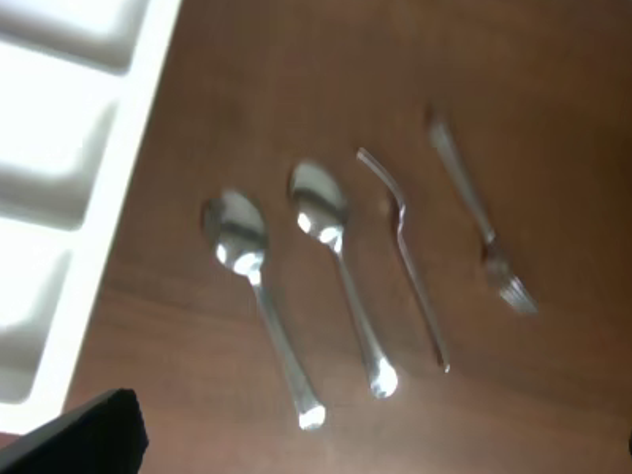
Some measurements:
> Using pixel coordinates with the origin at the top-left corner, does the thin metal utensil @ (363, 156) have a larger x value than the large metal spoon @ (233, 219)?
Yes
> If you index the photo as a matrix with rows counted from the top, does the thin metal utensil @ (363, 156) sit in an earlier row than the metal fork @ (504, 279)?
Yes
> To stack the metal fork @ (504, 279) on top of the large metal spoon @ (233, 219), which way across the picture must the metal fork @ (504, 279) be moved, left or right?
Left
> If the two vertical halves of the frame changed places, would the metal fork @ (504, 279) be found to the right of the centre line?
No
